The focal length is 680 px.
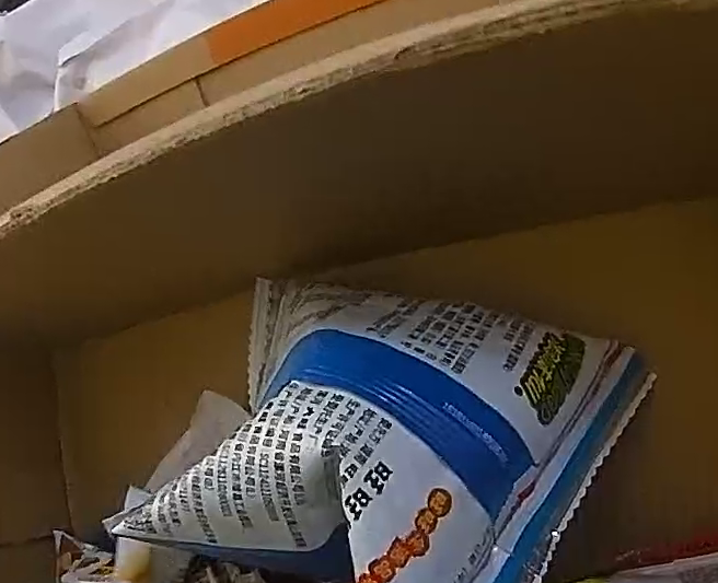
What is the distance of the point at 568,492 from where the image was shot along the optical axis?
0.138m

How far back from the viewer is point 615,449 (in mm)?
167

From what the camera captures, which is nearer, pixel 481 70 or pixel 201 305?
pixel 481 70

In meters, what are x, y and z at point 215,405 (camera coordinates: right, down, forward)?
(-0.044, 0.035, 0.203)

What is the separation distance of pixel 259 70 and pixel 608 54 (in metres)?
0.217

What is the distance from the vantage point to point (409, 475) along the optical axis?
0.395 ft

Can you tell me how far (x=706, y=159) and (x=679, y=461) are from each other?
0.252 feet

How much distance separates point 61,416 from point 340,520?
18.0 centimetres

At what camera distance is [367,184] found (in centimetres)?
14.3

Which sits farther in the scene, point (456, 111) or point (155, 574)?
point (155, 574)

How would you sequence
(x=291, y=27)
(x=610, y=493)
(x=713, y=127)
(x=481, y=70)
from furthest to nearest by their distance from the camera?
(x=291, y=27)
(x=610, y=493)
(x=713, y=127)
(x=481, y=70)

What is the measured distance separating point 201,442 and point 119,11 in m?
0.474

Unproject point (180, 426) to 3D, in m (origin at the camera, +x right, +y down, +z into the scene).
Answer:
(-0.064, 0.047, 0.231)

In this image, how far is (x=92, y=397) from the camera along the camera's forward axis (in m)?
0.253

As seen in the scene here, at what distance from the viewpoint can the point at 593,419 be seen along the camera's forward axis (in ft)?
0.489

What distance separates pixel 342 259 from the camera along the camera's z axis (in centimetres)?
20.1

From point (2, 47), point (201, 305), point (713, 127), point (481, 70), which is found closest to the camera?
point (481, 70)

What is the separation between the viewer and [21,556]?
227 millimetres

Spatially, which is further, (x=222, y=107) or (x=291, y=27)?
(x=291, y=27)

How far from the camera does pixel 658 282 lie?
0.554ft

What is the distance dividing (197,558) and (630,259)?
0.487ft

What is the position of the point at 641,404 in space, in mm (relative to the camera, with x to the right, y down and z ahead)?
(76, 27, 167)

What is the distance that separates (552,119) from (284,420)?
7.7cm
